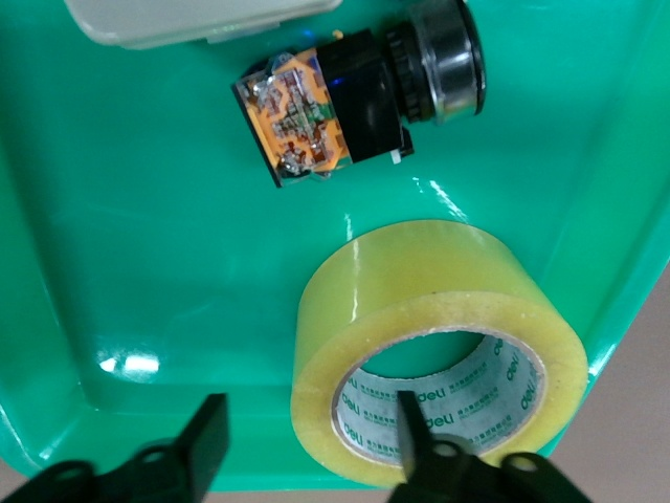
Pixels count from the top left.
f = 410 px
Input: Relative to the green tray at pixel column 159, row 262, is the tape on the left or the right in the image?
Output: Right.
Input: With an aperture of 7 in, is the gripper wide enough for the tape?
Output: Yes.
